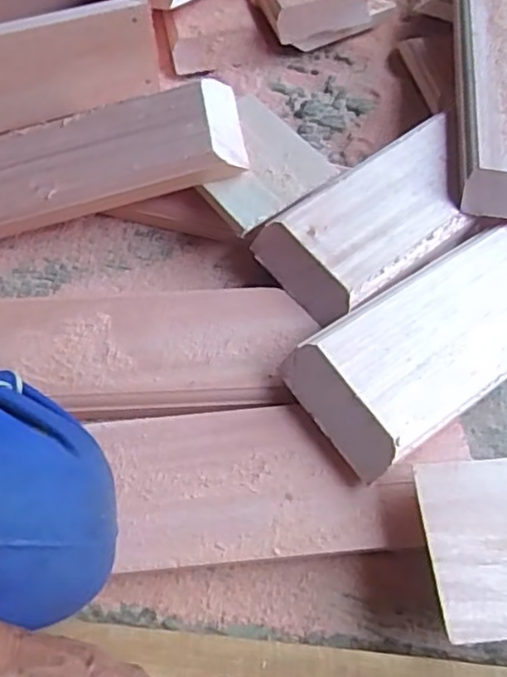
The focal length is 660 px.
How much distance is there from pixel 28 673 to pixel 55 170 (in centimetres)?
42.2

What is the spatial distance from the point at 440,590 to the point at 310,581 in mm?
98

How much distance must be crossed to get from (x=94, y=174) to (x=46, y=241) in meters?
0.09

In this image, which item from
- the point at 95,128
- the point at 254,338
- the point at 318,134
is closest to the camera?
the point at 254,338

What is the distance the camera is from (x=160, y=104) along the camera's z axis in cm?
61.1

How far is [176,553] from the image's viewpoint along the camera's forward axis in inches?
18.69

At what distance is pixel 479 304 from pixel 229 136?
0.27 metres

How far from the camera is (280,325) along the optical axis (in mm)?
555

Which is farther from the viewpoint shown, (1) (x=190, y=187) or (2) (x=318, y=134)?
(2) (x=318, y=134)

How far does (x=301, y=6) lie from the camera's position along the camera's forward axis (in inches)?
28.21

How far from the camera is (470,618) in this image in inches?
16.93

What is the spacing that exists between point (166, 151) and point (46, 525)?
13.64 inches

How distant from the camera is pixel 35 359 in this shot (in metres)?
0.54

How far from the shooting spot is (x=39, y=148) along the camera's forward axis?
0.62 meters

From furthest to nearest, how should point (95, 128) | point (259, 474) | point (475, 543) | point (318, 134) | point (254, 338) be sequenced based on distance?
point (318, 134) > point (95, 128) > point (254, 338) > point (259, 474) > point (475, 543)

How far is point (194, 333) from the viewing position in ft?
1.81

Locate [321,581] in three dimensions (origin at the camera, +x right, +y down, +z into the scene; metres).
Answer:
(0.049, 0.175, 0.493)

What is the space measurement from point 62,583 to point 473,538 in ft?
0.86

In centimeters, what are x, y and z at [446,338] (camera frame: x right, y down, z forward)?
(15.0, -0.1, 51.6)

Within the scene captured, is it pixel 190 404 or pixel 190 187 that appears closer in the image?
pixel 190 404

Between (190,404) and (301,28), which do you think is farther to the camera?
(301,28)

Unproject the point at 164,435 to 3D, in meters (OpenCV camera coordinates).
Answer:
(-0.069, 0.074, 0.514)

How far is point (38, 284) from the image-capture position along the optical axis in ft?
2.02
